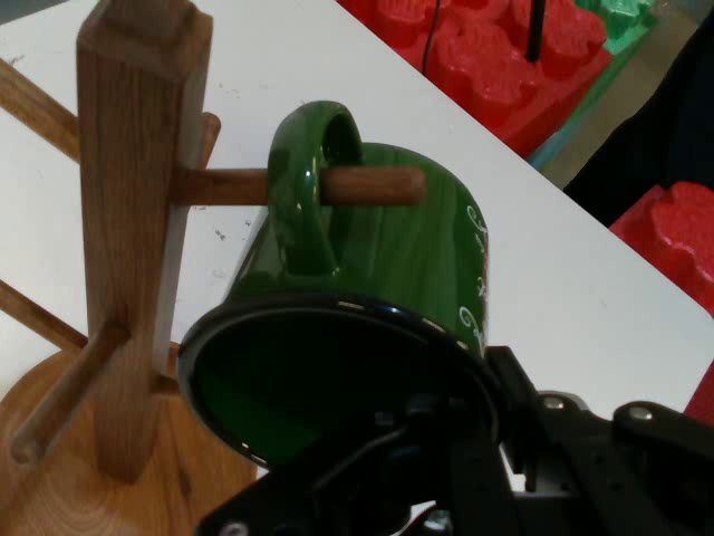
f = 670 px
How far into the scene is pixel (x=465, y=125), counting from the camera? Roughly is fine.
Answer: 65 cm
How far into the scene is pixel (x=664, y=85), counting from the camera? Roughly is fine.
Answer: 90 cm
How far into the scene is pixel (x=480, y=298), counting from the camera? Roughly is fine.
Answer: 17 cm
How far into the scene is pixel (x=147, y=419), counting from the camera? Roughly is fine.
Answer: 31 cm
How far into the scene is pixel (x=503, y=101), counting from the camera? Roughly is fine.
Answer: 77 cm
How far into the scene is pixel (x=102, y=222), counting from the camera? Roughly is fine.
Answer: 18 cm
